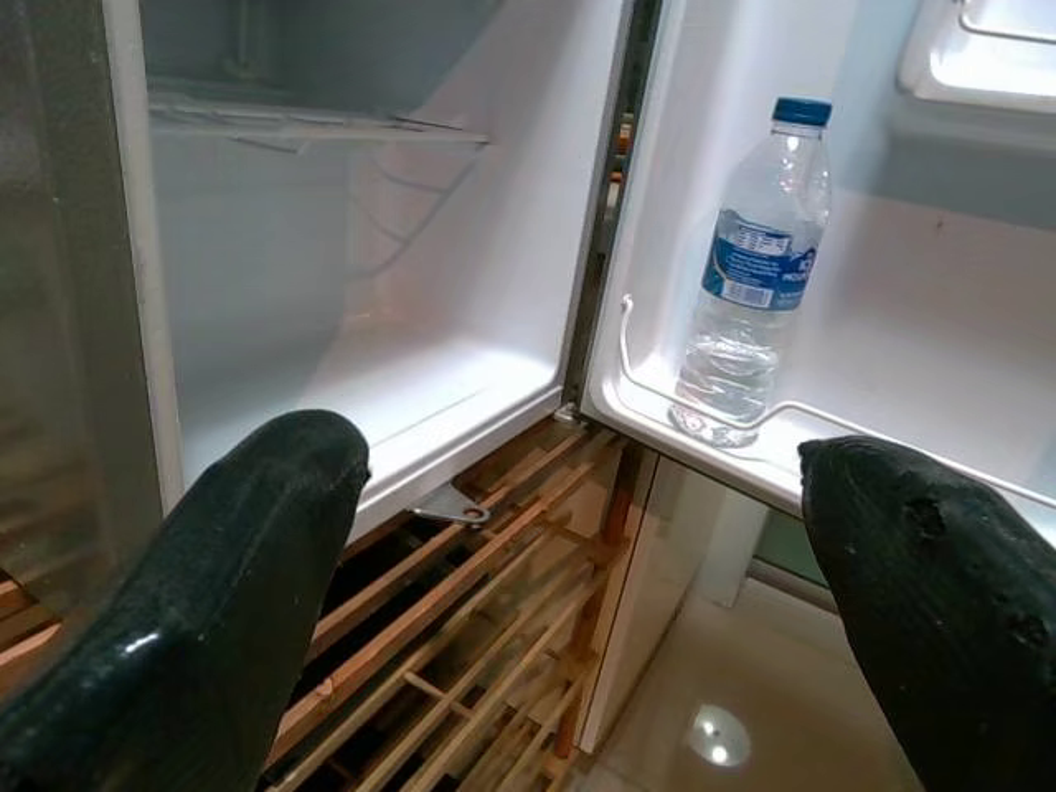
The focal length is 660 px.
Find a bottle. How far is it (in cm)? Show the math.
Location: (771, 221)
Opposite edges: (710, 408), (810, 101)
Size in the image = √((810 - 710)² + (408 - 101)²) = 323 px
Actual size ≈ 19.3 cm
Depth = focal length · actual size / size in the image = 660 · 19.3 / 323 = 39.4 cm
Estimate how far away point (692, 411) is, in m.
0.454
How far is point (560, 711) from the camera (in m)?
0.793
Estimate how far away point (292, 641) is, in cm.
7.7
